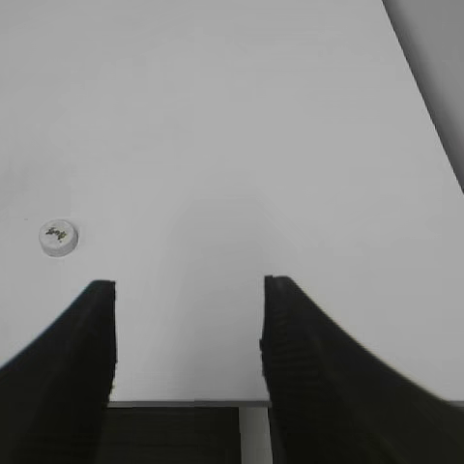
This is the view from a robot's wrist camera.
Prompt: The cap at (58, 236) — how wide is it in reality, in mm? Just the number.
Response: 29

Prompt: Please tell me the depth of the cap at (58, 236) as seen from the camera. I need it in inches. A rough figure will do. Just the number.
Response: 15

